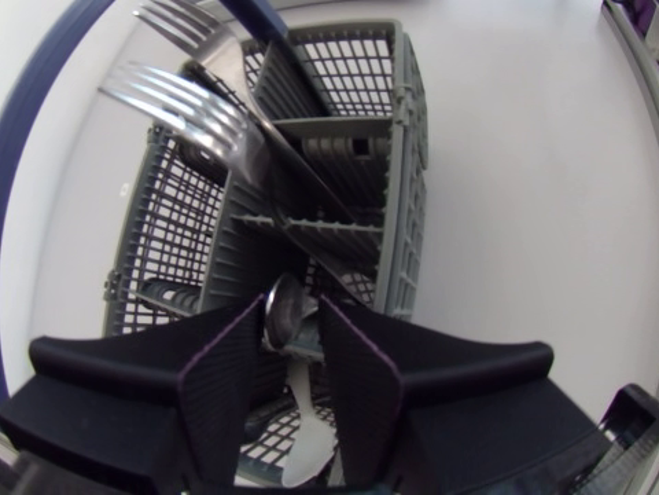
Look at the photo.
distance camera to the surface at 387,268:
4.5 inches
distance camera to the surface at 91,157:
15.6 inches
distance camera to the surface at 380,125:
5.6 inches
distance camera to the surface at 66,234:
14.9 inches
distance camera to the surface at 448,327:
7.8 inches
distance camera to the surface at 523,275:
7.4 inches
